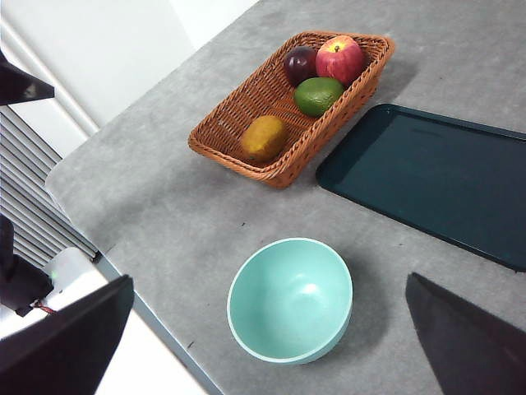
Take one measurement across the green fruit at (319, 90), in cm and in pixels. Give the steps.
Real size ≈ 6.2 cm
Edge pixels: (300, 110), (332, 78)
Size in the image = sqrt((332 - 300)^2 + (110 - 78)^2) = 45 px
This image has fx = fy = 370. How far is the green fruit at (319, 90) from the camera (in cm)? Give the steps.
Depth = focal length * real size / size in the image = 370 * 6.2 / 45 = 51.0 cm
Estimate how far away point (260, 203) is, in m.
0.499
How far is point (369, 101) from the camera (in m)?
0.551
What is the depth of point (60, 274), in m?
0.545
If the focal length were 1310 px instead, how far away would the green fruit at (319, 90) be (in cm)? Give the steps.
Depth = focal length * real size / size in the image = 1310 * 6.2 / 45 = 180.5 cm
